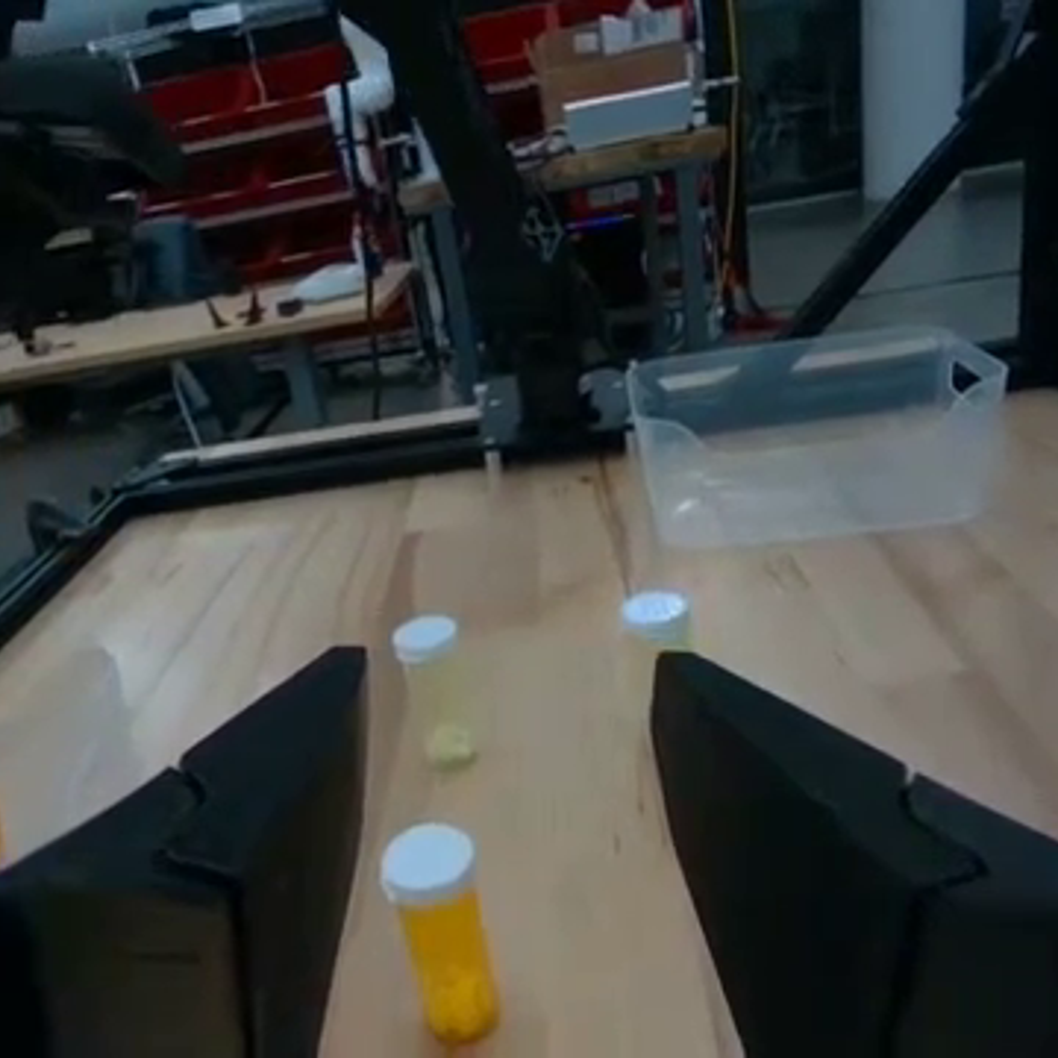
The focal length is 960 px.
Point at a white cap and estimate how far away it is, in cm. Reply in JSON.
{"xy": [430, 850], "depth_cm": 26.9}
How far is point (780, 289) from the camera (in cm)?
378.6
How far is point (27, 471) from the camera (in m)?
3.923
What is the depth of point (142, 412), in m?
3.857
